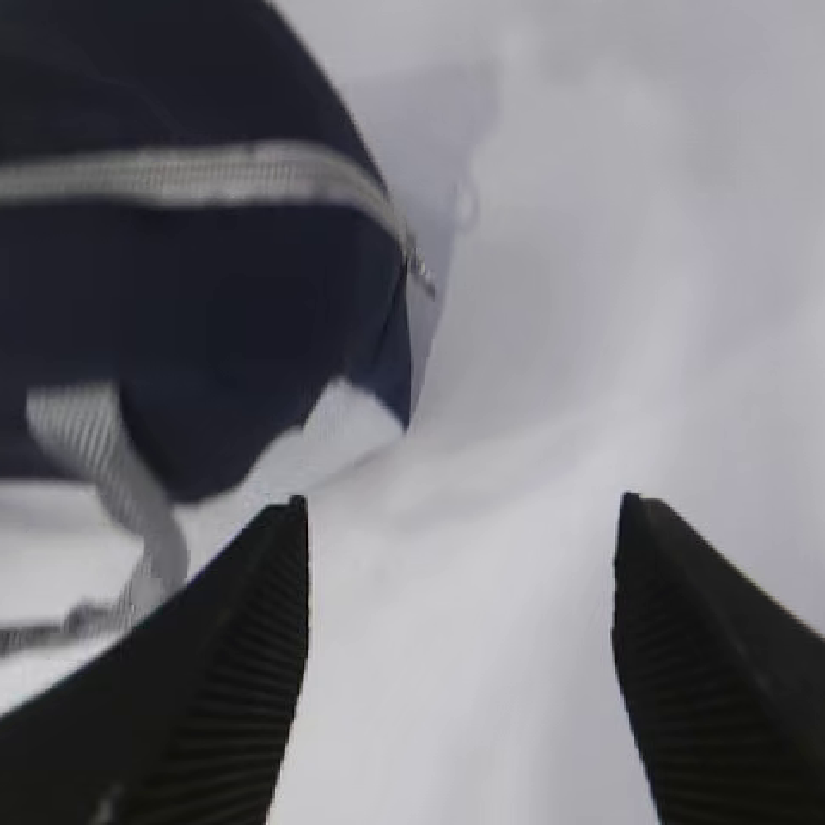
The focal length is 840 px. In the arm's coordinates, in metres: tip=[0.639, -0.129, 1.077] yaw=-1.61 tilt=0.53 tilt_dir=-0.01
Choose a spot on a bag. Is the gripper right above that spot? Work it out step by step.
Bag: pixel (136, 260)
Where the gripper would land: (457, 495)
Offset right in the picture ≈ -0.064 m
Offset up in the picture ≈ 0.055 m
Picture right, in the arm's axes = (cos(yaw), sin(yaw)) = (cos(-1.61), sin(-1.61)) = (-0.039, -0.999)
Picture up, in the arm's axes = (-sin(yaw), cos(yaw)) = (0.999, -0.039)
Move = offset right * picture right + offset up * picture up = -0.064 * (-0.039, -0.999) + 0.055 * (0.999, -0.039) = (0.057, 0.062) m
New position = tip + move = (0.639, -0.129) + (0.057, 0.062) = (0.696, -0.067) m
Length of the move = sqrt(0.057^2 + 0.062^2) = 0.084 m
Lined up (within 0.02 m)? 0.084 >= 0.02, so no
